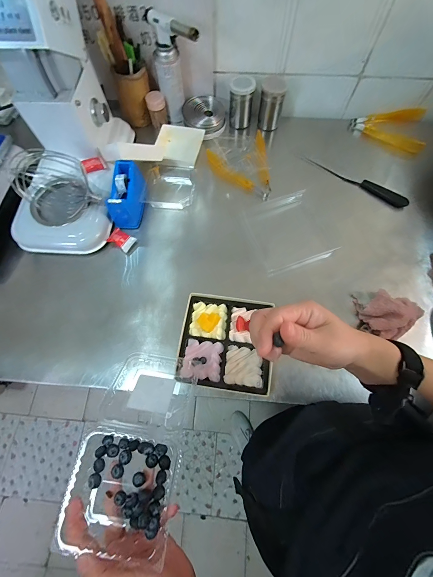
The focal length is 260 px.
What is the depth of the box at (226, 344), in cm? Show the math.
Edge pixels: (222, 296), (223, 390)
True span: about 18.8 cm
Span in pixels = sqrt((223 - 222)^2 + (390 - 296)^2) = 94 px
Depth = focal length * true span / span in pixels = 260 * 18.8 / 94 = 52.0 cm
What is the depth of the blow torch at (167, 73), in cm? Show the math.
Edge pixels: (152, 7), (175, 124)
True span: about 30.5 cm
Span in pixels = sqrt((175 - 152)^2 + (124 - 7)^2) = 119 px
Depth = focal length * true span / span in pixels = 260 * 30.5 / 119 = 66.6 cm
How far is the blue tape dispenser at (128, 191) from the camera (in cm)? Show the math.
Edge pixels: (133, 161), (120, 229)
True span: about 16.5 cm
Span in pixels = sqrt((133 - 120)^2 + (229 - 161)^2) = 69 px
Depth = focal length * true span / span in pixels = 260 * 16.5 / 69 = 62.2 cm
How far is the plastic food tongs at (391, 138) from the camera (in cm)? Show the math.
Edge pixels: (350, 120), (420, 120)
True span: about 19.8 cm
Span in pixels = 420 - 350 = 70 px
Depth = focal length * true span / span in pixels = 260 * 19.8 / 70 = 73.5 cm
